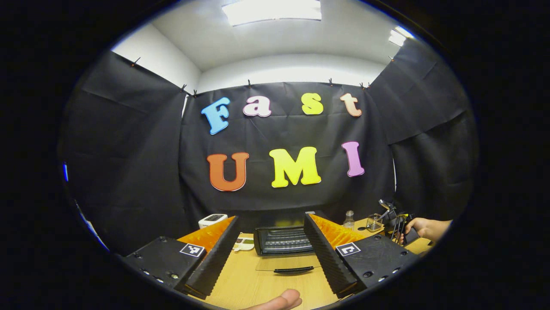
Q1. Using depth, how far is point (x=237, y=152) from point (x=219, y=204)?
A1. 43.0 cm

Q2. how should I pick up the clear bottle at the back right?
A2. gently, upright, around its sides

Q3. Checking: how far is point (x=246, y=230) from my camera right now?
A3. 78.9 cm

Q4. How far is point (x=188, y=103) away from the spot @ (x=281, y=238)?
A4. 133.0 cm

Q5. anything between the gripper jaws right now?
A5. no, it isn't gripping anything

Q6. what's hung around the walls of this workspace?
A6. black cloth or sheeting

